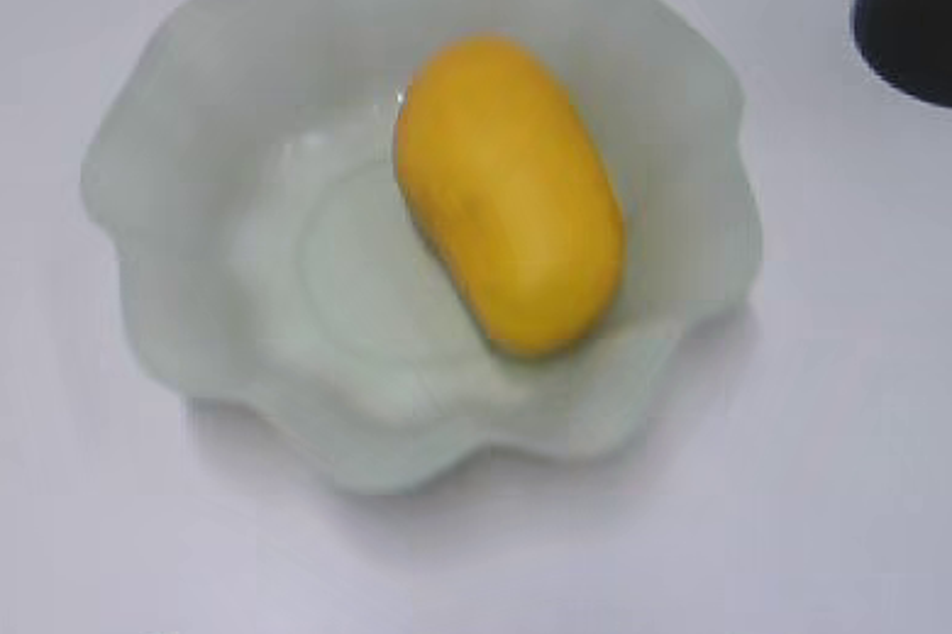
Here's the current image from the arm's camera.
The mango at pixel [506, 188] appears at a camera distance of 36.5 centimetres.
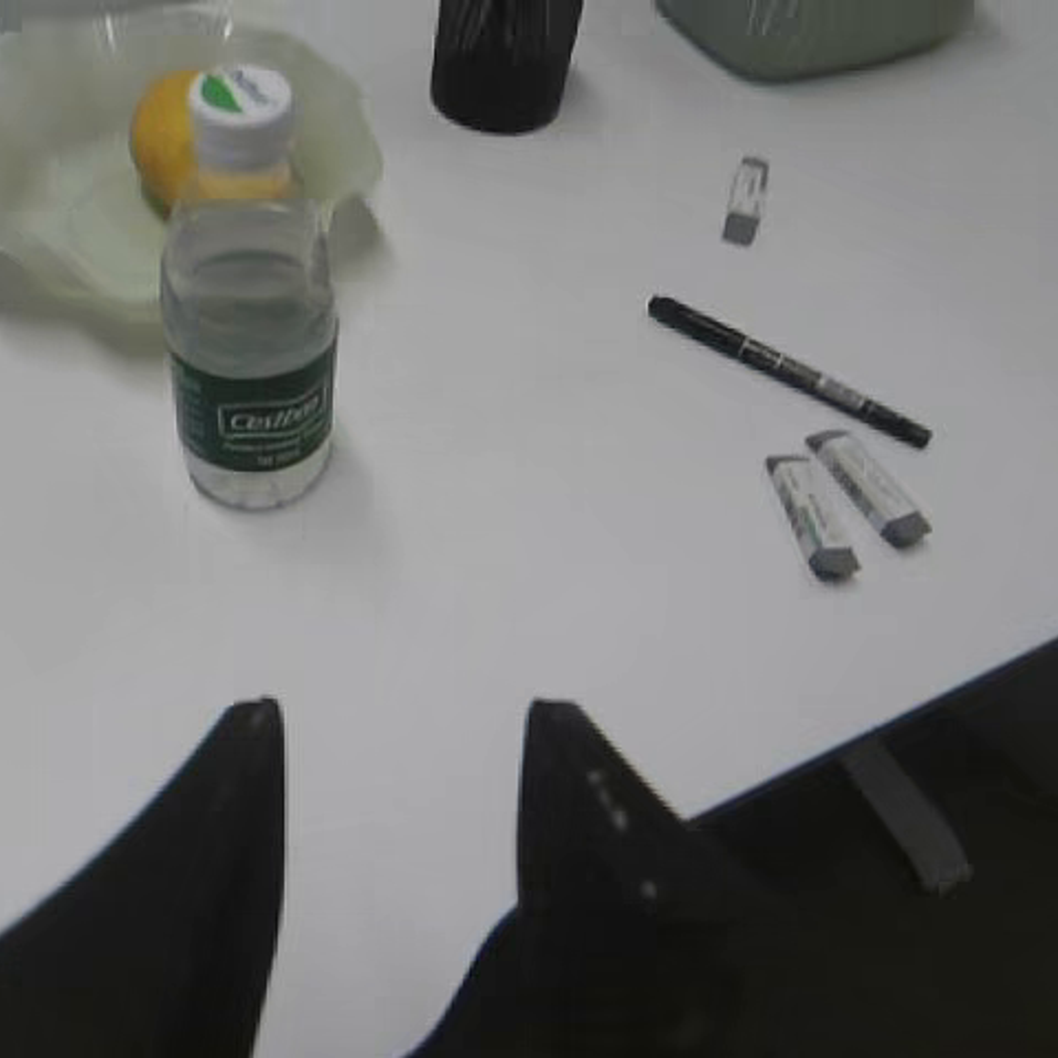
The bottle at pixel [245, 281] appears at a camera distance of 35.2 centimetres.
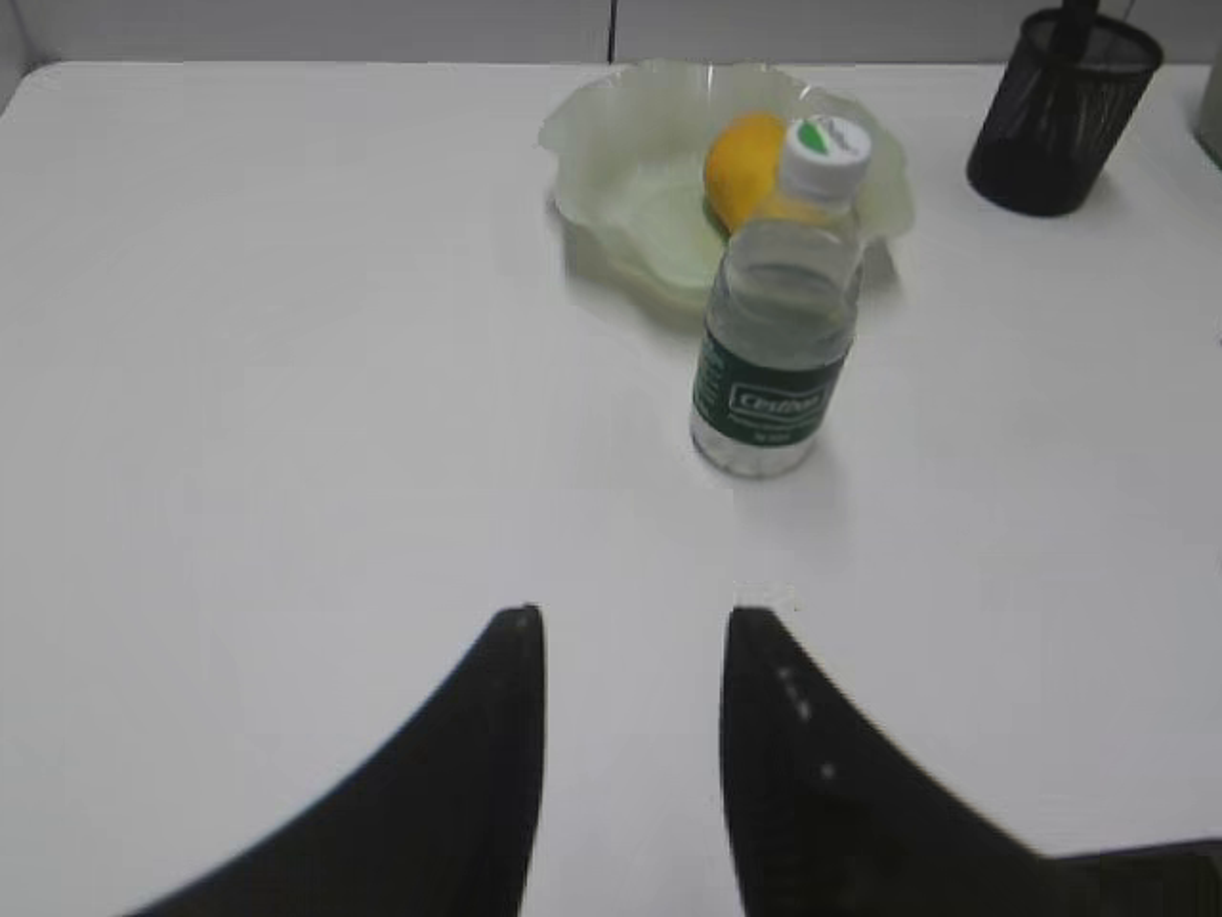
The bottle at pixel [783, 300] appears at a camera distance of 36.3 centimetres.
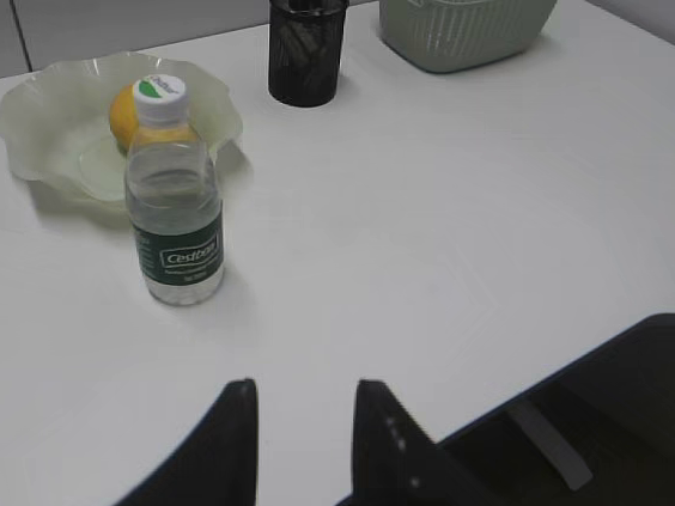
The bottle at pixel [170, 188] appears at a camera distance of 36.5 centimetres.
